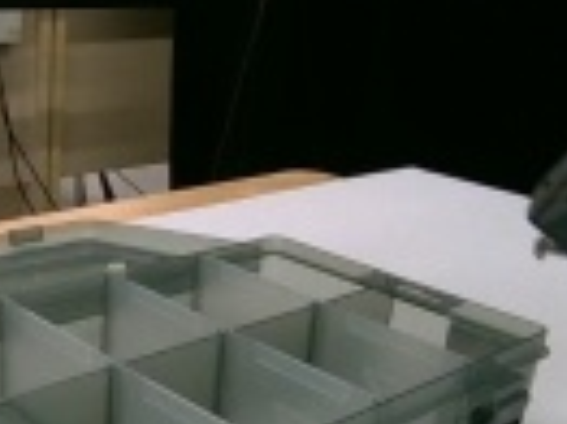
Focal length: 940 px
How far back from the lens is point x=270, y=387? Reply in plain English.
Estimated at 0.30 metres.

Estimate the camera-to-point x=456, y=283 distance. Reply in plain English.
I'd estimate 0.53 metres.

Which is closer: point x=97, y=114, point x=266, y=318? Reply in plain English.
Point x=266, y=318 is closest.

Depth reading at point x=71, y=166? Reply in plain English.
Close to 1.73 metres.

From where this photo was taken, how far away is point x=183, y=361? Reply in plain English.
I'd say 0.30 metres.

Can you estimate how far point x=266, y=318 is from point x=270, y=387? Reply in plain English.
Approximately 0.04 metres.

